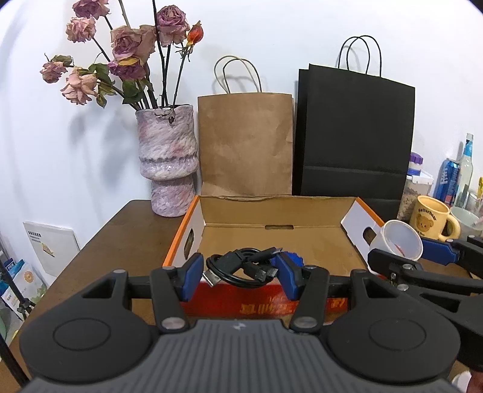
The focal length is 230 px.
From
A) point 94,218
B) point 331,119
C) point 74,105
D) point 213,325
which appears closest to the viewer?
point 213,325

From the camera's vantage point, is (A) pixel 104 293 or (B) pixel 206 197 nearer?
(A) pixel 104 293

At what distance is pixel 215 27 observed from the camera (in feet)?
1.347

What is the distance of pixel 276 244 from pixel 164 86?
36.0cm

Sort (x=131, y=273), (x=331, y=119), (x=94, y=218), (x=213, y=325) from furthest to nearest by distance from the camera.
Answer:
(x=94, y=218) → (x=331, y=119) → (x=131, y=273) → (x=213, y=325)

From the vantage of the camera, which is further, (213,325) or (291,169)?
(291,169)

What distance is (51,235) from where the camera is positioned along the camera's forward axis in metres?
0.715

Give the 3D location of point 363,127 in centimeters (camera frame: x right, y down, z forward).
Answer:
(24.5, -14.7, 38.4)

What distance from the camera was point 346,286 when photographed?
9.4 cm

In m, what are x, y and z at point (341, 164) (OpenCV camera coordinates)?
(0.205, -0.075, 0.419)

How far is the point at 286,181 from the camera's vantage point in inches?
18.92

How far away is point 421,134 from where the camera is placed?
470mm

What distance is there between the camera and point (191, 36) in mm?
242

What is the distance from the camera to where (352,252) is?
0.374 metres

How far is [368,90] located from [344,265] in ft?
1.104

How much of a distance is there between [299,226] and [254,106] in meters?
0.268

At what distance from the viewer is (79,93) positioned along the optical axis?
0.943 feet

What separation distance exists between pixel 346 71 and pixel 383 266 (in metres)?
0.378

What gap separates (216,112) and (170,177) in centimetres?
17.2

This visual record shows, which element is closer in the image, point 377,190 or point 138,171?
point 377,190

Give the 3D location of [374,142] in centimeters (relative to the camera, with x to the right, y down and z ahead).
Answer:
(27.5, -12.2, 39.2)

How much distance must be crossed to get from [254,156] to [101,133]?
1.469 ft

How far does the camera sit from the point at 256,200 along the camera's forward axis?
1.434ft
